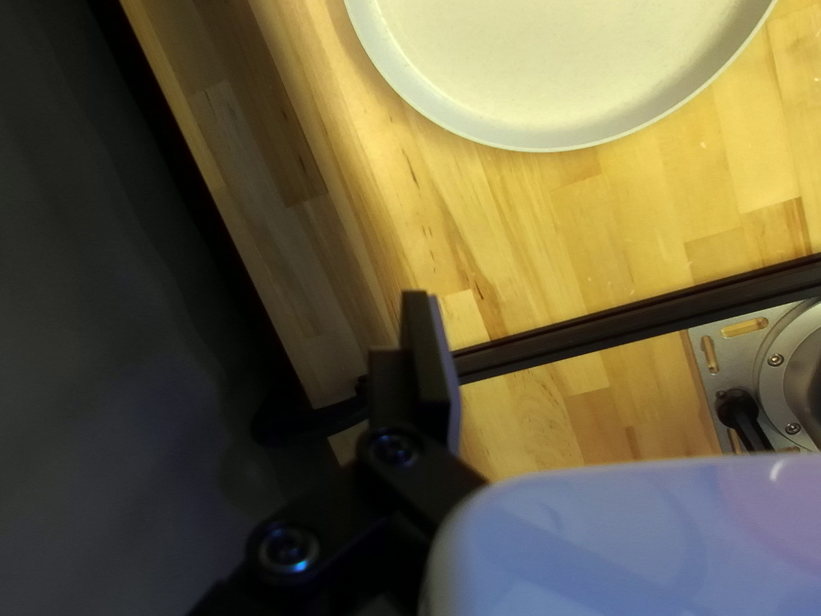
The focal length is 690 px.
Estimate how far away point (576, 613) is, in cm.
6.4
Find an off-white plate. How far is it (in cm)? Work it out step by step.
Location: (544, 49)
Opposite edges: (367, 52), (738, 52)
Size in pixels = 738 - 367 = 371 px
Real size ~ 21.4 cm
Depth = focal length * real size / size in pixels = 690 * 21.4 / 371 = 39.8 cm
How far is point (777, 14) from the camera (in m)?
0.39
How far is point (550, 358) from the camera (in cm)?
48.8
